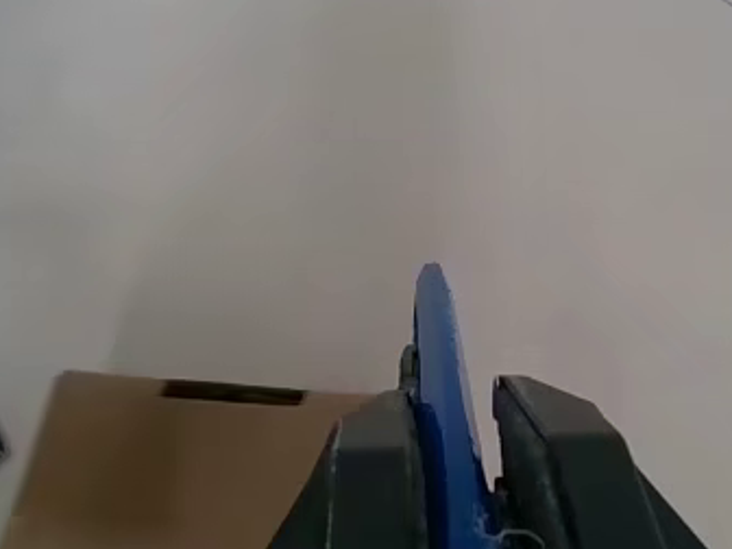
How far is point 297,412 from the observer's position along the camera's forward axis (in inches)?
7.23

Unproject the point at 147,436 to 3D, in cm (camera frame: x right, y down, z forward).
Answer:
(-4.7, 3.5, 18.6)

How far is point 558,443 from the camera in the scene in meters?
0.07

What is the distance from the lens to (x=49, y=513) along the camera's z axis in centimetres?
18.1

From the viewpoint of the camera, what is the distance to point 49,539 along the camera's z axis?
0.18 metres

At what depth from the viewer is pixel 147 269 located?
11.04 inches

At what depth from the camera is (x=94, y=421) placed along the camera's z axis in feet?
0.62

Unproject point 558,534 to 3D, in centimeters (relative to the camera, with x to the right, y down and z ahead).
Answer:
(1.5, 2.0, 6.5)

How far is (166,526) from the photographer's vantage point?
17.5cm

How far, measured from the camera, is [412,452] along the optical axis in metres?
0.07

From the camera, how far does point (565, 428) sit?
0.249 feet
